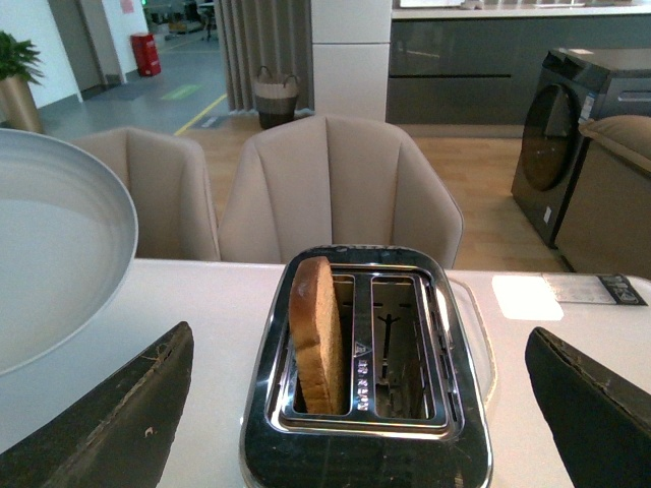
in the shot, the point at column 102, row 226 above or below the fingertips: above
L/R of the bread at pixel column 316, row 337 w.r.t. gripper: left
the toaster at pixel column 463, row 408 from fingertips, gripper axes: right: 0.079 m / down: 0.145 m / forward: 0.094 m
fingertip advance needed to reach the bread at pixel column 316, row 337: 0.127 m
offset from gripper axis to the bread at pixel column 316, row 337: left: 0.014 m / down: 0.115 m
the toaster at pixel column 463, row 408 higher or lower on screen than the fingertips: lower
